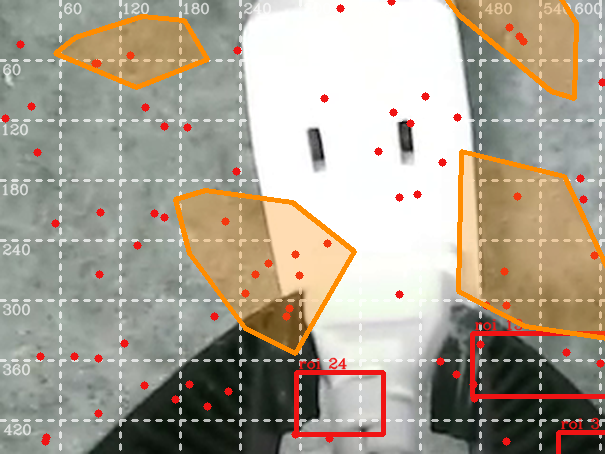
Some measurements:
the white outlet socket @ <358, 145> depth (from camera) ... 4.5 inches.
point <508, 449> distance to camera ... 3.8 inches.
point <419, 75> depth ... 4.4 inches.
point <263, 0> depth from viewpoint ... 4.6 inches.
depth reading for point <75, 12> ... 5.1 inches.
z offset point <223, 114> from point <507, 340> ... 0.8 inches.
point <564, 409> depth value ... 3.9 inches.
